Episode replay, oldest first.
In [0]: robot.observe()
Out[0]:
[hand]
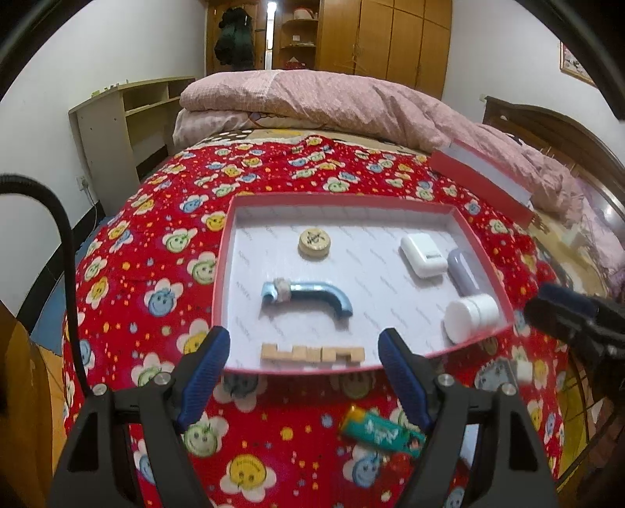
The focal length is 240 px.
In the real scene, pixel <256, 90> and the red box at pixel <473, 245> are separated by 72.3 centimeters, point to point.
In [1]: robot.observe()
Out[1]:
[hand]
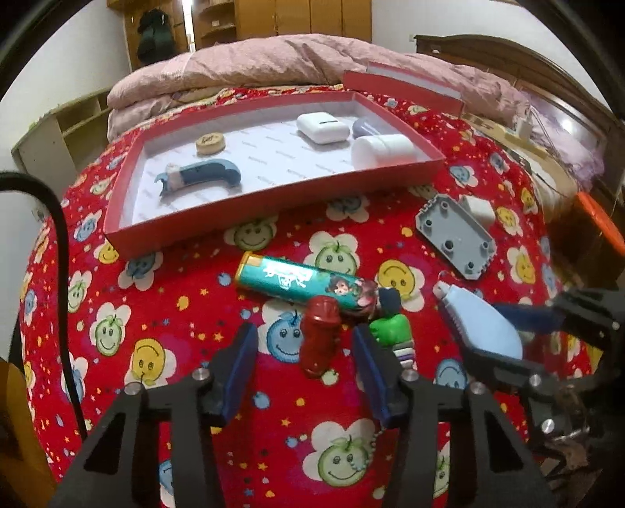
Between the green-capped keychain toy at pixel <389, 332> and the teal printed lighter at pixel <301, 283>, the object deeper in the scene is the teal printed lighter.
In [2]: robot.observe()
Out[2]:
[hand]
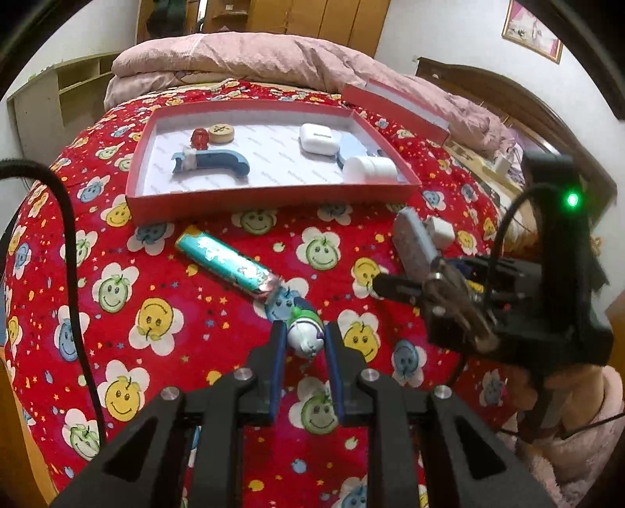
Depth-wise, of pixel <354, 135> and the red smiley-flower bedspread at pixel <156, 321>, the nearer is the red smiley-flower bedspread at pixel <156, 321>.
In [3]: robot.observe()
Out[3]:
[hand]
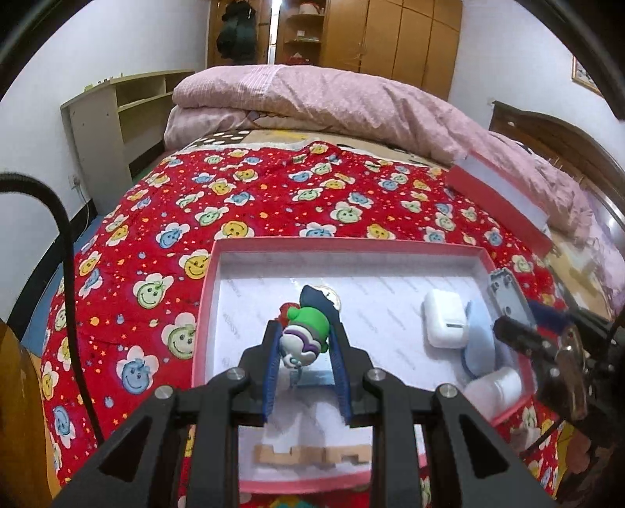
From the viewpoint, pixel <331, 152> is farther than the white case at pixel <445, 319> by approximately 24.2 centimeters.
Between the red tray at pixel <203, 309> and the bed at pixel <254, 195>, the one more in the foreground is the red tray.
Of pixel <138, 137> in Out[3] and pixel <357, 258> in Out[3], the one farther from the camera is pixel <138, 137> in Out[3].
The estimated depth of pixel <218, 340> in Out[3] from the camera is 16.3 centimeters.
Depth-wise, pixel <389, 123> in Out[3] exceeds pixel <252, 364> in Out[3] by 48.6 centimeters.
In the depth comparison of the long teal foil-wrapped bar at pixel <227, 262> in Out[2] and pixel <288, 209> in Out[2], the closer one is the long teal foil-wrapped bar at pixel <227, 262> in Out[2].
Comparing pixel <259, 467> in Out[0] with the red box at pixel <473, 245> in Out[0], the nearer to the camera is pixel <259, 467> in Out[0].
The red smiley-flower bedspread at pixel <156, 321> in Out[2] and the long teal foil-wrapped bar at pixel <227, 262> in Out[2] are 6.1 centimeters apart.
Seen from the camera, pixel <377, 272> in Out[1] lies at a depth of 14.5 centimeters.
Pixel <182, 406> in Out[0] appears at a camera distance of 6.3 centimeters.
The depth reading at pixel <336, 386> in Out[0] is 16.3 centimeters.
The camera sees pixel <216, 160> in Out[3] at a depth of 37.7 centimeters.
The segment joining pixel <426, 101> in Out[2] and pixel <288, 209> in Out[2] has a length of 85.8 centimeters.
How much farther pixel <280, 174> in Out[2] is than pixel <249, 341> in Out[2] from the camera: 8.1 centimeters.
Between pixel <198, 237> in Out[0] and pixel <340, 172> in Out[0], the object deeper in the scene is pixel <340, 172> in Out[0].
